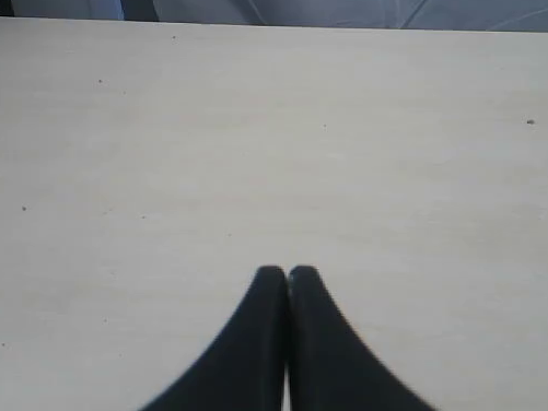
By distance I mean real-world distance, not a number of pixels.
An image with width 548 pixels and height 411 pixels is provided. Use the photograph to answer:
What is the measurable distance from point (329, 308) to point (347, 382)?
0.91 inches

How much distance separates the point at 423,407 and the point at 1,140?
1.481ft

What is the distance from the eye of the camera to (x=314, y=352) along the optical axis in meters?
0.08

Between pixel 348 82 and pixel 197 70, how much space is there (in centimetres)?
15.2

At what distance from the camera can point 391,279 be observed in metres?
0.33

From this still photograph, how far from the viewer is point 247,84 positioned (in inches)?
20.20

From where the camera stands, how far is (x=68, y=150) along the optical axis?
1.423ft

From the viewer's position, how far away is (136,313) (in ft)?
1.04

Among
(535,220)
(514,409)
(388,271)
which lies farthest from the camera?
(535,220)

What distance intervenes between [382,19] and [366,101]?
0.33 m

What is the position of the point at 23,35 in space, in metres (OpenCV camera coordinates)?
(-0.280, -0.190, 0.597)

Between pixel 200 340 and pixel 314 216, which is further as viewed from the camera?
pixel 314 216

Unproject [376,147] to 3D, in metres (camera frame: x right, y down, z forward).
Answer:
(0.084, -0.048, 0.434)

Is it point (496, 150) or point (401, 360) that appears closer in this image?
point (401, 360)

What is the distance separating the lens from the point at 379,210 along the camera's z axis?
37.8 cm

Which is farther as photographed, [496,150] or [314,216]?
[496,150]

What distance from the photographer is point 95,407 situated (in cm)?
27.6

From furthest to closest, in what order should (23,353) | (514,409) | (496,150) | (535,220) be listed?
(496,150) > (535,220) > (23,353) > (514,409)

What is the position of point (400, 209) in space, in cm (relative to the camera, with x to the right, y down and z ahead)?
(8.9, 0.3, 37.9)

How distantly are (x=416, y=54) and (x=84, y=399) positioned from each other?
0.45 meters

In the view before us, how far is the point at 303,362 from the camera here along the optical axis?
82 mm

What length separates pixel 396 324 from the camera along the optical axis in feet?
1.01

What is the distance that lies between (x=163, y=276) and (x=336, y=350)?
0.27 metres
